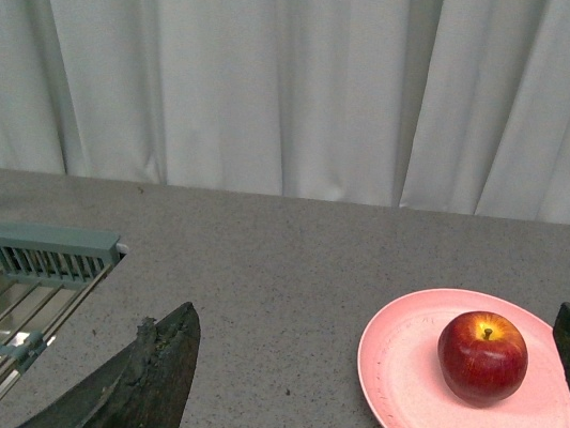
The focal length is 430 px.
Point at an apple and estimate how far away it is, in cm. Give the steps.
Position in the image: (482, 354)
Opposite edges: (461, 314), (503, 398)
Size in the image = √((503 − 461)² + (398 − 314)²) = 94 px
Real size ≈ 8.0 cm
Distance from the camera = focal length × real size / size in the image = 430 × 8.0 / 94 = 36.6 cm
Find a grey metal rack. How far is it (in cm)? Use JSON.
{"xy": [45, 265], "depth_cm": 61.7}
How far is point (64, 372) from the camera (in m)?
0.422
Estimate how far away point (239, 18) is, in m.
0.593
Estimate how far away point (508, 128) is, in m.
0.614
